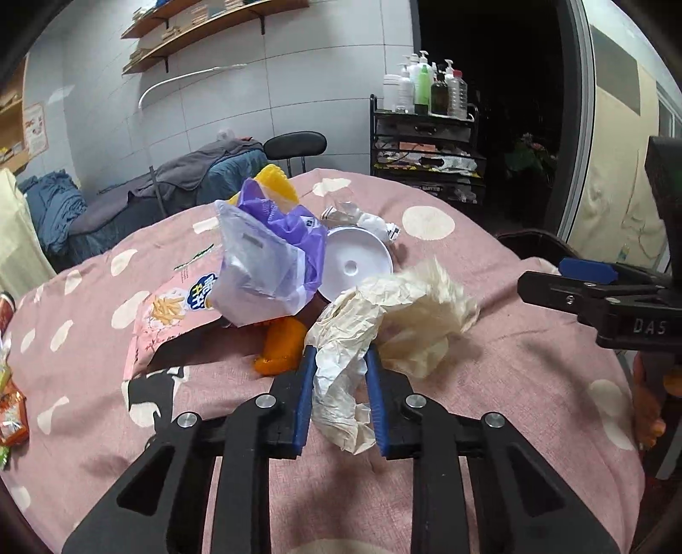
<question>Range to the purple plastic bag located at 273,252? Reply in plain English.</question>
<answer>Close to 15 centimetres.</answer>
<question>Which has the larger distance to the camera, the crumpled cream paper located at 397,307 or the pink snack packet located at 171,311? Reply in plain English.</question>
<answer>Looks like the pink snack packet.</answer>
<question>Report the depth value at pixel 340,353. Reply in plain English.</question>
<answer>Roughly 11 centimetres.</answer>
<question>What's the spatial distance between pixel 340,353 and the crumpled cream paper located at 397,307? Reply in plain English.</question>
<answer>Around 4 centimetres, point to point.</answer>
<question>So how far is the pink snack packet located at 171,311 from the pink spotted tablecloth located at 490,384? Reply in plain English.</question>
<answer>24 centimetres or so.</answer>
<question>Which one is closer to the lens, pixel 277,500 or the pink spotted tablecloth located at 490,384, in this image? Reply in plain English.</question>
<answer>Should be pixel 277,500.</answer>
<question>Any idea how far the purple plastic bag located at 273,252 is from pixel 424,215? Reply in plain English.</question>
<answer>I'd say 22 centimetres.</answer>
